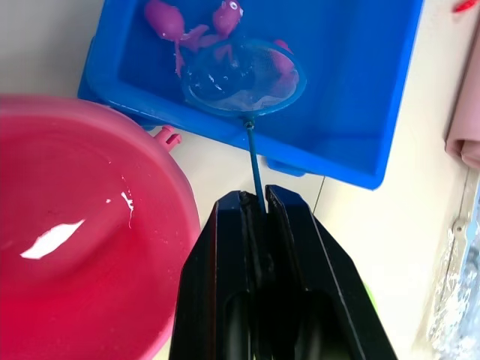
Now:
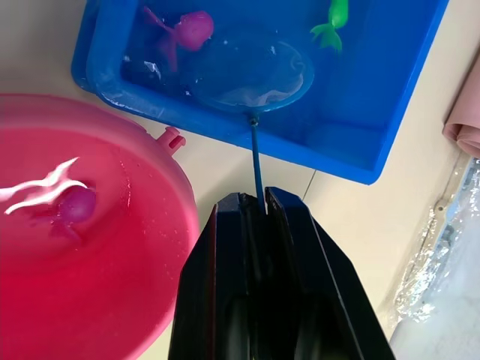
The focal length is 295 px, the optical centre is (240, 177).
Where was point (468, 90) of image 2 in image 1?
[462, 106]
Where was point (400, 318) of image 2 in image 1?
[438, 355]
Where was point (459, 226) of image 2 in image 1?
out of view
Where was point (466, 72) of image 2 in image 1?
[457, 90]
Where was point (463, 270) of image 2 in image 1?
out of view
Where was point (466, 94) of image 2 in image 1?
[461, 111]
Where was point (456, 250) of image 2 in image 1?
out of view
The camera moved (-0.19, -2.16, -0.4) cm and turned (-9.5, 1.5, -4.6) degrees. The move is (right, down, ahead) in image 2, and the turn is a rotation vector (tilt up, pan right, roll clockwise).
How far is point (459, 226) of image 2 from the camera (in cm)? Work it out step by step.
Match in image 1: out of view, so can't triangulate
Estimated depth ≈ 50.8 cm
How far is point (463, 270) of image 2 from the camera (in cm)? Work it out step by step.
Match in image 1: out of view, so can't triangulate
Estimated depth ≈ 50.9 cm
